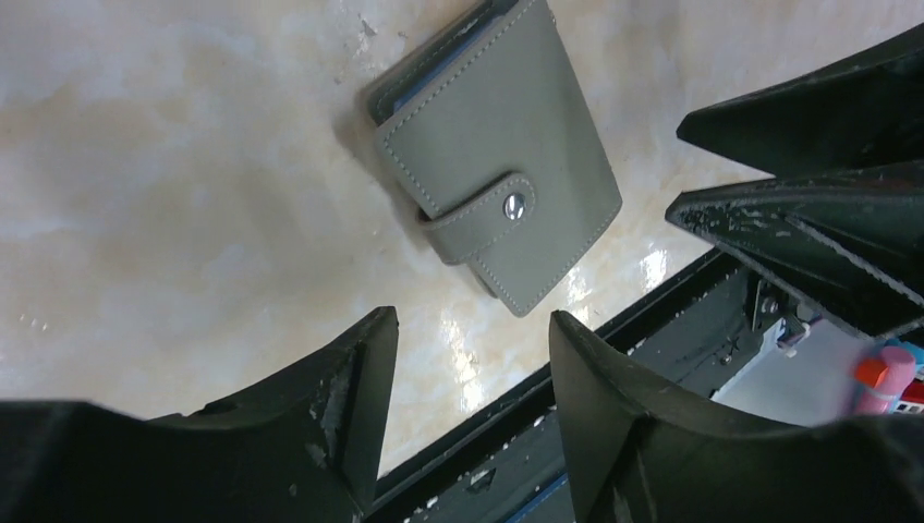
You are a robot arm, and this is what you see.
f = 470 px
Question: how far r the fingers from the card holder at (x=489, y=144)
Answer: 6.0 centimetres

